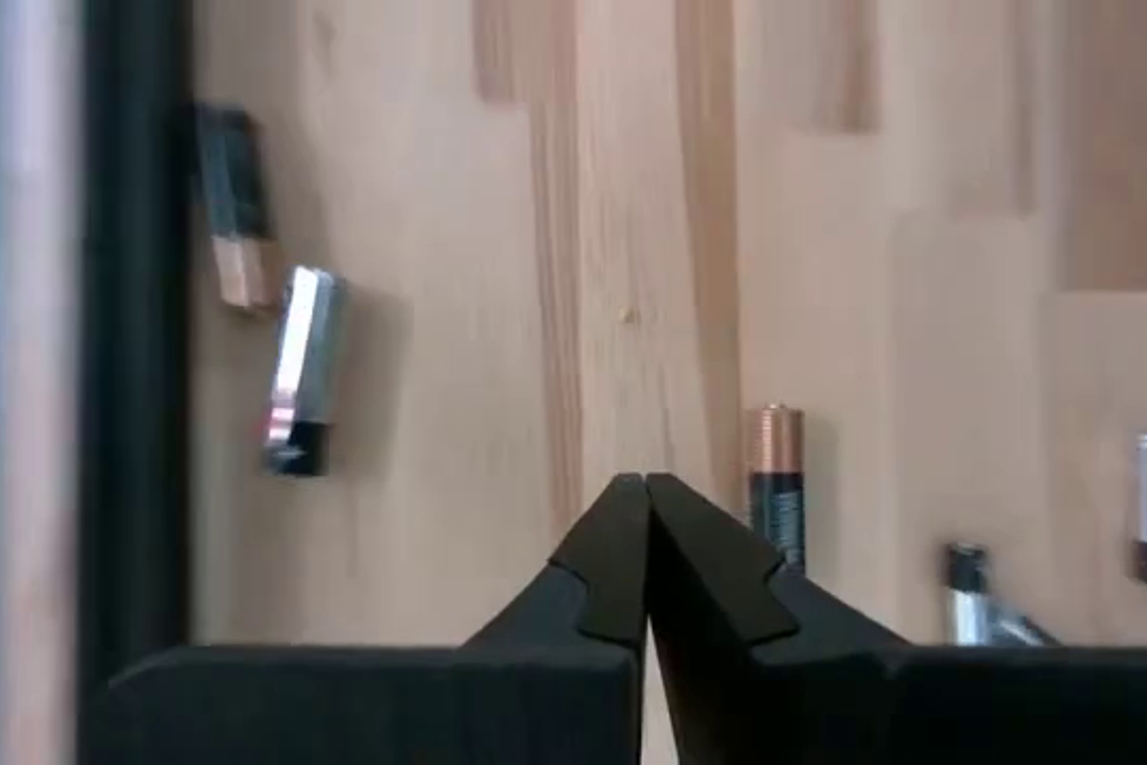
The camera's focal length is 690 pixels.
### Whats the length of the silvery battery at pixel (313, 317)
Approximately 50 mm.

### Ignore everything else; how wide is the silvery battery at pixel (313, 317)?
That'd be about 13 mm.

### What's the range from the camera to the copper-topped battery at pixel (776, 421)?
That's 187 mm.

